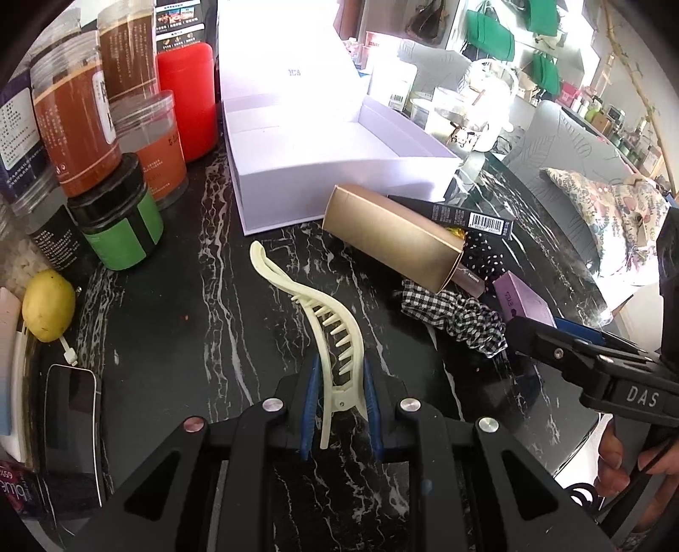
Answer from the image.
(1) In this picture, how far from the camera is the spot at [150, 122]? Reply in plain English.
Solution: Maybe 14.4 centimetres.
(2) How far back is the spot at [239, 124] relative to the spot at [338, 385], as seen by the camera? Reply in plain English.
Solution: The spot at [239, 124] sits 17.3 centimetres further back.
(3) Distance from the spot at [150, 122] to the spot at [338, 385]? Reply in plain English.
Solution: Just about 24.9 centimetres.
